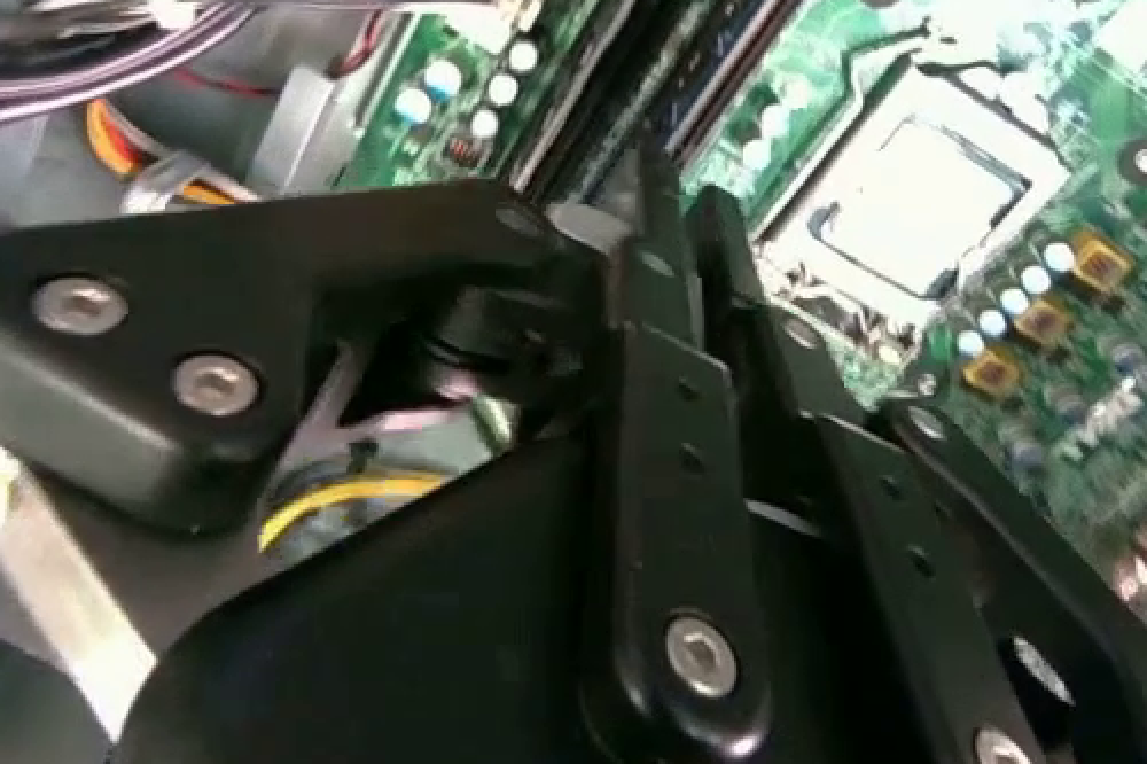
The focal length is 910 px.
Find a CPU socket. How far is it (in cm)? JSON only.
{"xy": [923, 186], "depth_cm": 20.5}
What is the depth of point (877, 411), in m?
0.122
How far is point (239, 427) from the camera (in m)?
0.070
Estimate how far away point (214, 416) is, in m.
0.069
